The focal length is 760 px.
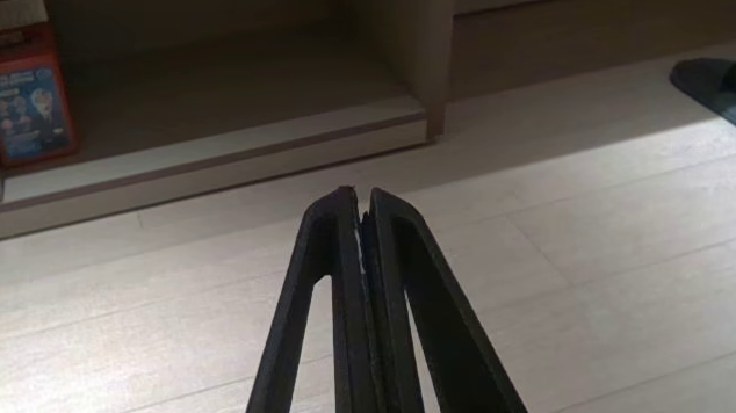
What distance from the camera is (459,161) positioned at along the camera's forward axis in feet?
4.753

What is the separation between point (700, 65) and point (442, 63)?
645 millimetres

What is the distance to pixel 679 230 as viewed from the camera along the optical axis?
1.295 m

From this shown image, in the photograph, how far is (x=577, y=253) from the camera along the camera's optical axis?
1237 mm

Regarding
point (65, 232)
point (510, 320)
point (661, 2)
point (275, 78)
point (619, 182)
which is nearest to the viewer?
point (510, 320)

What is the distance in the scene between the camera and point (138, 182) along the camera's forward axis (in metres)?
1.273

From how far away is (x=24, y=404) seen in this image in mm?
955

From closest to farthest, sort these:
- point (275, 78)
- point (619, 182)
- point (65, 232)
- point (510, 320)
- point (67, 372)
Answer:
point (67, 372) < point (510, 320) < point (65, 232) < point (619, 182) < point (275, 78)

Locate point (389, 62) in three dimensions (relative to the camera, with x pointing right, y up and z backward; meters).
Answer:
(0.040, 0.293, -1.564)

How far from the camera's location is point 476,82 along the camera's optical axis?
1.706m

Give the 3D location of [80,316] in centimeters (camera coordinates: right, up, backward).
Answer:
(-43.1, -16.3, -109.2)

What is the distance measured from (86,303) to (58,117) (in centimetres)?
34.8

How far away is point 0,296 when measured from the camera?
1118 mm

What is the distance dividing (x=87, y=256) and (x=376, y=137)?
0.567m

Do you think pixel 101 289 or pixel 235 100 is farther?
pixel 235 100

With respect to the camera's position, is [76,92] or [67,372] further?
[76,92]

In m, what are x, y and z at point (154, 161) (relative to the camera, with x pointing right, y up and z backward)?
(-0.372, 0.079, -1.296)

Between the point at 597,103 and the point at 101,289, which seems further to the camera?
the point at 597,103

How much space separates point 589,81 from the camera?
171.0 cm

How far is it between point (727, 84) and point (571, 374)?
916mm

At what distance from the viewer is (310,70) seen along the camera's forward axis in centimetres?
157.3

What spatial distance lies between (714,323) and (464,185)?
46.8 centimetres

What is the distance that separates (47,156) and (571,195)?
0.924 meters
